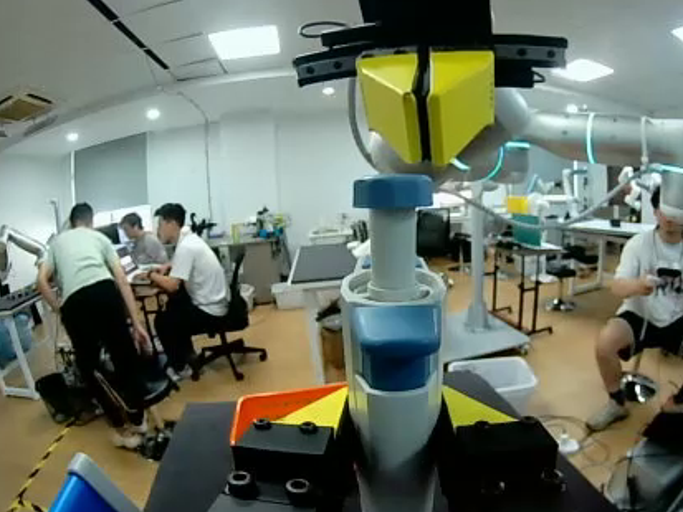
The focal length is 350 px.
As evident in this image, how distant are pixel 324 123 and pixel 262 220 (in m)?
2.12

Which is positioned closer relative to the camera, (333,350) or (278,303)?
(333,350)

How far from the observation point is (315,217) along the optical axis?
533.3cm

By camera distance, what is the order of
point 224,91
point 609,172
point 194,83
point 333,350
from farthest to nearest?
1. point 609,172
2. point 224,91
3. point 194,83
4. point 333,350

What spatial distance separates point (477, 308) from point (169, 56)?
11.324ft

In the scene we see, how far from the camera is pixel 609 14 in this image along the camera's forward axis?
1.69 metres

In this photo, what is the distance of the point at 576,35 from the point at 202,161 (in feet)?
16.81

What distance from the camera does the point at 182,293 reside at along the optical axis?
7.393 ft

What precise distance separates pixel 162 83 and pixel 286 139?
2256 mm

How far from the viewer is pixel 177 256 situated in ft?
7.00

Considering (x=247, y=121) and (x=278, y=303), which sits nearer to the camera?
(x=278, y=303)

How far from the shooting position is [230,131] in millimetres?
4800

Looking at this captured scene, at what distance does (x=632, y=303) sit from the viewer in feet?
4.29

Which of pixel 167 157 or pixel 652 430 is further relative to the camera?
pixel 167 157

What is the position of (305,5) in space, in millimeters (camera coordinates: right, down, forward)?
(-344, -1871, 2143)

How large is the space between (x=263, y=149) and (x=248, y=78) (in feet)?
5.40

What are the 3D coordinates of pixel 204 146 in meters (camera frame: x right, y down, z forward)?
(-2.160, -1.675, 4.962)

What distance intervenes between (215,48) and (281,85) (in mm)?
1321

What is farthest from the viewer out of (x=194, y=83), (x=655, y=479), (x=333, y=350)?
(x=194, y=83)

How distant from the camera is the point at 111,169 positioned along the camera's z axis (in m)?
4.79

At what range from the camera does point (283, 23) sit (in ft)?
7.89

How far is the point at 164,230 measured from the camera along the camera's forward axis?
7.681 ft

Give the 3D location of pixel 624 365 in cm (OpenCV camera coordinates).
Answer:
(192.0, 77.5, 175.4)
